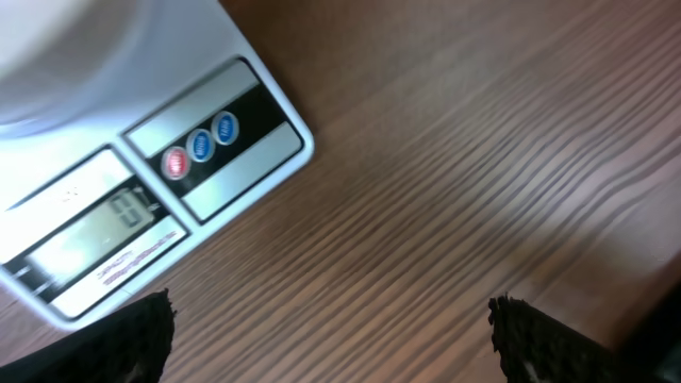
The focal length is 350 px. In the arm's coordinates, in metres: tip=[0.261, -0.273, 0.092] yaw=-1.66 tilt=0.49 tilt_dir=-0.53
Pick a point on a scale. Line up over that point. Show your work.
Scale: at (230, 144)
Going straight down, the gripper lands at: (298, 247)
Gap right in the image: about -0.037 m
Gap up in the image: about 0.056 m
Image right, in the arm's axes = (cos(yaw), sin(yaw)) = (cos(-1.66), sin(-1.66)) = (-0.089, -0.996)
Image up, in the arm's axes = (-sin(yaw), cos(yaw)) = (0.996, -0.089)
Move = gap right * image right + gap up * image up = -0.037 * (-0.089, -0.996) + 0.056 * (0.996, -0.089) = (0.059, 0.032) m
Goal = tip + move = (0.261, -0.273) + (0.059, 0.032) = (0.320, -0.241) m
Distance to move = sqrt(0.059^2 + 0.032^2) = 0.067 m
Lined up already (within 0.02 m)? 0.067 >= 0.02, so no
